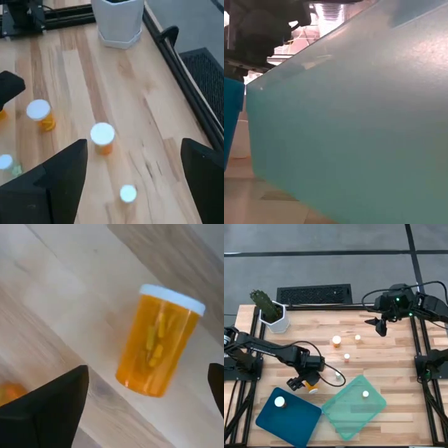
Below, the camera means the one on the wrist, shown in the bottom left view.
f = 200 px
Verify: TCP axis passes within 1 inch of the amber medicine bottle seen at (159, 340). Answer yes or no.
yes
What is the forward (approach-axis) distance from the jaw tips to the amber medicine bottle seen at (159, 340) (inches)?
approx. 0.9 inches
